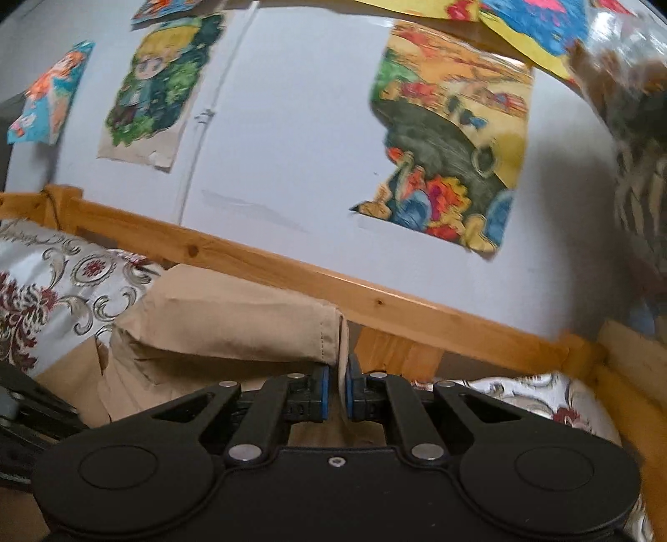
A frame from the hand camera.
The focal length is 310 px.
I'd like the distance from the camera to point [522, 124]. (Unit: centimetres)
38.7 cm.

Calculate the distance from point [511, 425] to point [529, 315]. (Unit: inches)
18.0 in.

